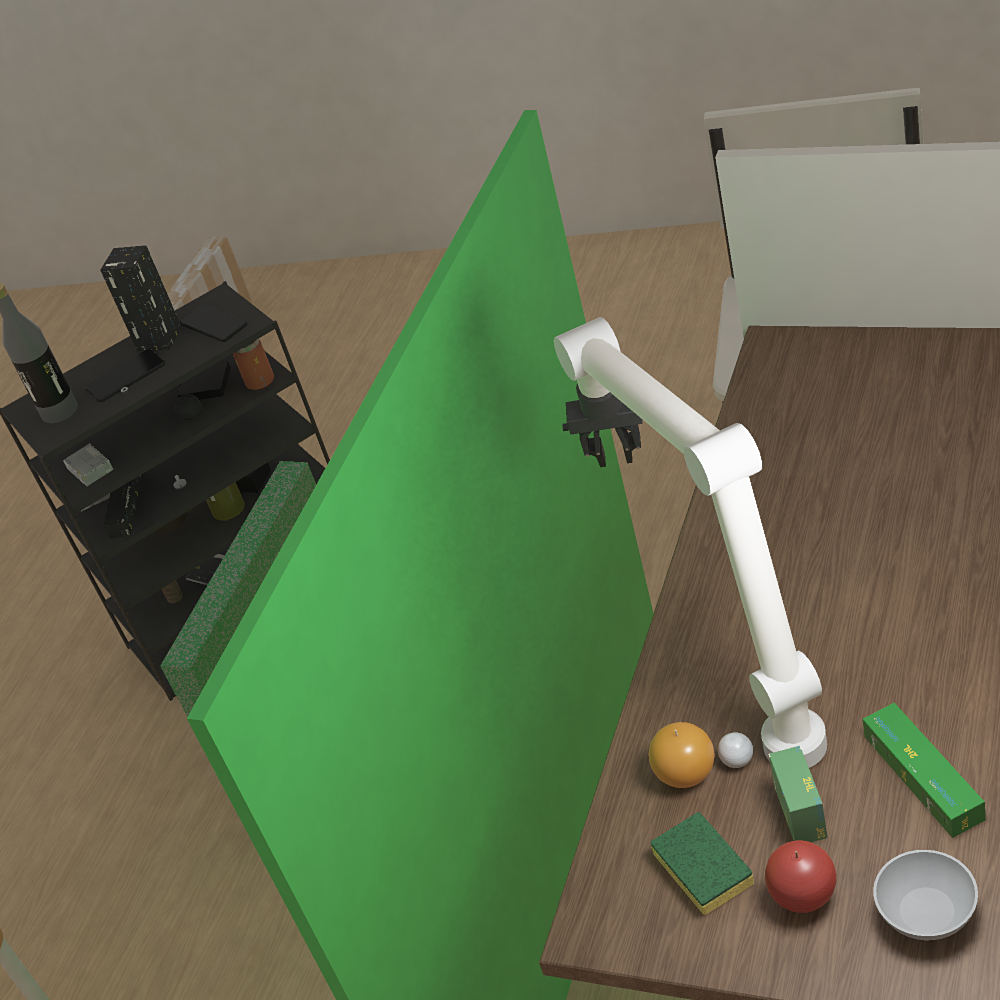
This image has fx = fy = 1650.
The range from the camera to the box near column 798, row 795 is 1.9 m.
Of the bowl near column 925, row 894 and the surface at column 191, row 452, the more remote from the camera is the surface at column 191, row 452.
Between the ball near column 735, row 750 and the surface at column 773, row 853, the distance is 0.2 m.
